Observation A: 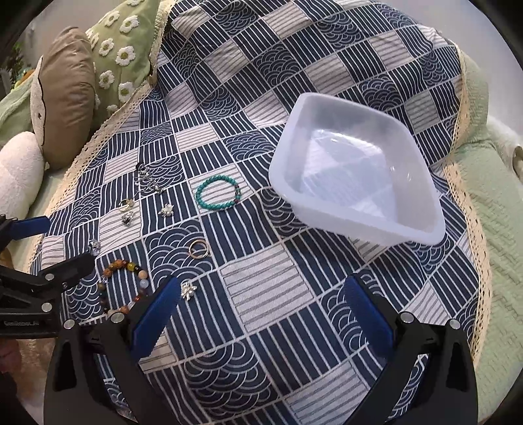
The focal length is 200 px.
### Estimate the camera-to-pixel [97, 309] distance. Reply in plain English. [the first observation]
Estimated at 16.0 centimetres.

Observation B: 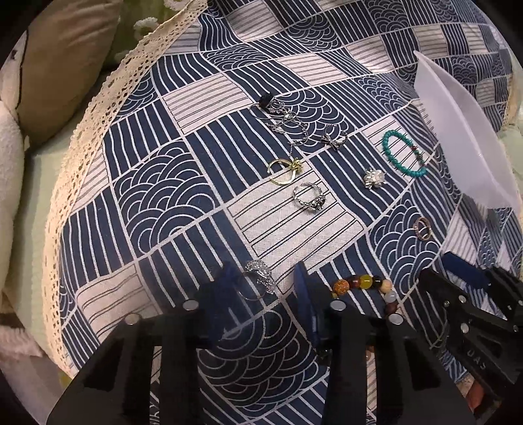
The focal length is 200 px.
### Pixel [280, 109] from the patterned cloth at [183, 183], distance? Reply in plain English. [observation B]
The distance is about 11.0 centimetres.

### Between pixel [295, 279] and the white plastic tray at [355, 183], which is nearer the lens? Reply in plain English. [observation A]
Pixel [295, 279] is closest.

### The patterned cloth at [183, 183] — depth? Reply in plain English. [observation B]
Its depth is about 13.7 centimetres.

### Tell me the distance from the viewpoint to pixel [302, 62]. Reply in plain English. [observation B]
The depth is 20.3 centimetres.

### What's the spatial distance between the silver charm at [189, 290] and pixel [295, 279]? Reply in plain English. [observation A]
10.8 centimetres or so.

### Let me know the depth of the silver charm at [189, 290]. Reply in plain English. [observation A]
Roughly 18.3 centimetres.

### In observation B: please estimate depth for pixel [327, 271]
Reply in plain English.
The depth is 12.6 centimetres.

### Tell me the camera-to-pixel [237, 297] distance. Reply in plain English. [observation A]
It's about 18.3 centimetres away.

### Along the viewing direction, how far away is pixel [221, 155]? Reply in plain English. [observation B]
Depth: 14.6 centimetres.

